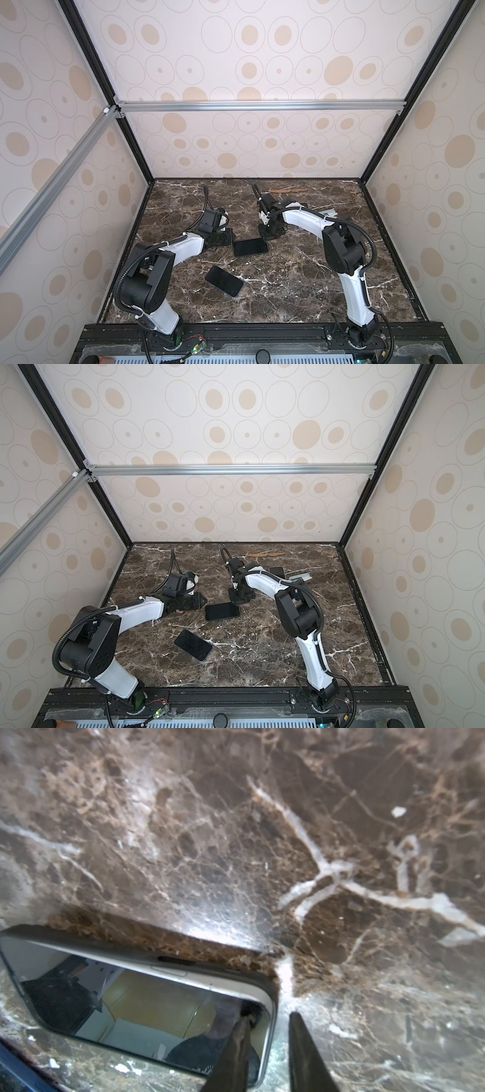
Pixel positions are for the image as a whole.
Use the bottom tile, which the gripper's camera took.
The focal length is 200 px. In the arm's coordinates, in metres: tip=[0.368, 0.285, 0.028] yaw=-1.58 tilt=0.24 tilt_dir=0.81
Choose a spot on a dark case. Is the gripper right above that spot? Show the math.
Dark case: at (83, 946)
Spot straight below the gripper: (268, 1023)
Error right in the picture ≈ -0.092 m
Error up in the picture ≈ 0.030 m
Picture right, in the arm's axes = (cos(yaw), sin(yaw)) = (cos(-1.58), sin(-1.58)) = (-0.009, -1.000)
Picture up, in the arm's axes = (-sin(yaw), cos(yaw)) = (1.000, -0.009)
Move = error right × picture right + error up × picture up = -0.092 × (-0.009, -1.000) + 0.030 × (1.000, -0.009) = (0.031, 0.092) m
Goal = tip + move = (0.368, 0.285) + (0.031, 0.092) = (0.399, 0.377) m
Distance to move = √(0.031² + 0.092²) = 0.097 m
Lined up (within 0.02 m)? 0.097 ≥ 0.02, so no
